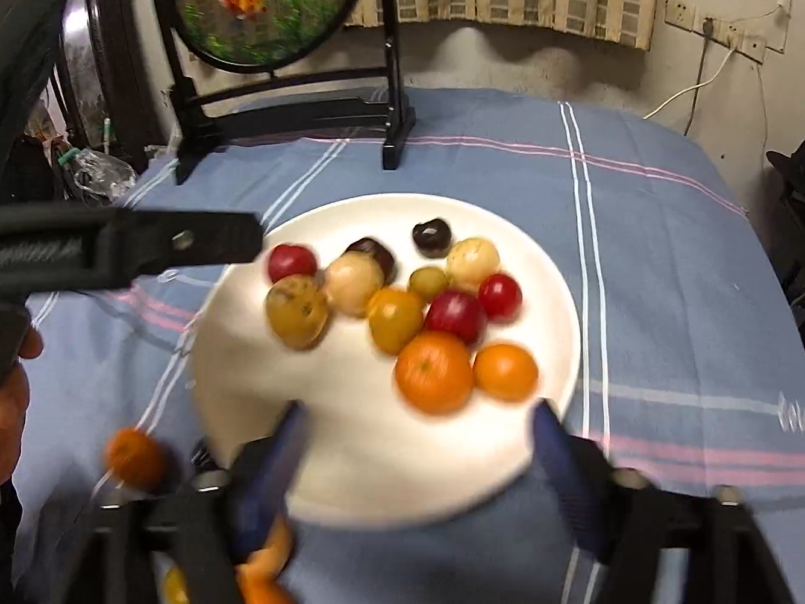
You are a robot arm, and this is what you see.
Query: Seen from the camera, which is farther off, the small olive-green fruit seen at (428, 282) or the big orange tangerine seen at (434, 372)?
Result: The farther one is the small olive-green fruit.
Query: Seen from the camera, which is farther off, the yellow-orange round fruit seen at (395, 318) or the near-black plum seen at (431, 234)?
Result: The farther one is the near-black plum.
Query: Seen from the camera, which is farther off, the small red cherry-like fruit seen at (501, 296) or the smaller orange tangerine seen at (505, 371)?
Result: The farther one is the small red cherry-like fruit.
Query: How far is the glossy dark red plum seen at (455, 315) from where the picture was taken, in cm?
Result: The depth is 22.1 centimetres.
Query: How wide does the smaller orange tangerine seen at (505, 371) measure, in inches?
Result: roughly 1.5 inches
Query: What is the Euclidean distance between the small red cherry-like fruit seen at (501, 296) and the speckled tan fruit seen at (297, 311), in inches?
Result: roughly 5.1 inches
